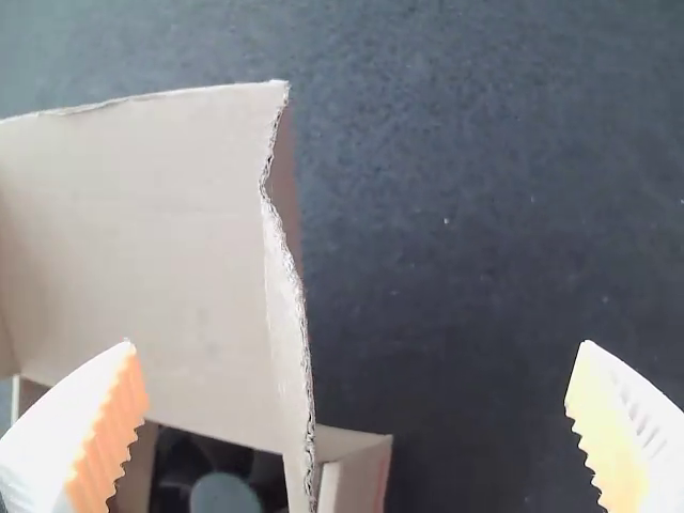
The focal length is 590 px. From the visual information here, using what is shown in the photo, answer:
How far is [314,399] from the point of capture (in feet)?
0.99

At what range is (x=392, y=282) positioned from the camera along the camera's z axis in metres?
0.29

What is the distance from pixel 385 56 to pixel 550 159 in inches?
4.44

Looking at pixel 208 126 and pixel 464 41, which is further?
pixel 464 41

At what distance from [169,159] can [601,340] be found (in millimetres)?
207

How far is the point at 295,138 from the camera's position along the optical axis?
1.072 ft

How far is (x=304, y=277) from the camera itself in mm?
309

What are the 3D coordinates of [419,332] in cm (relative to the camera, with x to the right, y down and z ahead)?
(3.4, 3.1, 28.5)

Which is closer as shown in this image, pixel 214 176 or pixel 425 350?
pixel 214 176

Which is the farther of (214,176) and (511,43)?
(511,43)

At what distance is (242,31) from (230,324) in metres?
0.24

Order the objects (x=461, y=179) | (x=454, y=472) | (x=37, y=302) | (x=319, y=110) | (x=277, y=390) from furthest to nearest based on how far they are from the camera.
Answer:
(x=319, y=110) → (x=461, y=179) → (x=454, y=472) → (x=37, y=302) → (x=277, y=390)

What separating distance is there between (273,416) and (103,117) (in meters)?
0.12

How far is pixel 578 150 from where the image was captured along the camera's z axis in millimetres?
277

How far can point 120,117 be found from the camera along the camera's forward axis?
0.18m

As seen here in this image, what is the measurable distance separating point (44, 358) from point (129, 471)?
0.381 ft

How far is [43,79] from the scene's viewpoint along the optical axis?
0.42 meters

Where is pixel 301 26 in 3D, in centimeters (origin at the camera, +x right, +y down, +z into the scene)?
(-3.0, -15.3, 34.2)

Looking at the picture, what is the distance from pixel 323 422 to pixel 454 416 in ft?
0.22

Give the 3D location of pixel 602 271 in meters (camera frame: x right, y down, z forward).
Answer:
(0.123, 0.001, 0.263)

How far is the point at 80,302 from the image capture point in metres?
0.21

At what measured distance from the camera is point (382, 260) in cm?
29.8

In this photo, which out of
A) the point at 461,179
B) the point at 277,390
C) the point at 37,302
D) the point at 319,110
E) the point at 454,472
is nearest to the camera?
the point at 277,390
